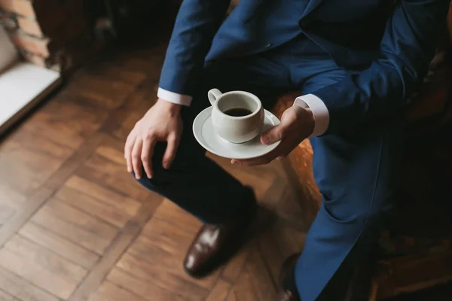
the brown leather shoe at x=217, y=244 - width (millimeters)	97
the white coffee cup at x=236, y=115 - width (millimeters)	90
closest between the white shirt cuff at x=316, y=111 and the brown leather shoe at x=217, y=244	white shirt cuff
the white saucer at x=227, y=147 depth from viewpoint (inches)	45.2
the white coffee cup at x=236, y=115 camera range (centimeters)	115.7
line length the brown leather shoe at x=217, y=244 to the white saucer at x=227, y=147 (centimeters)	46.2
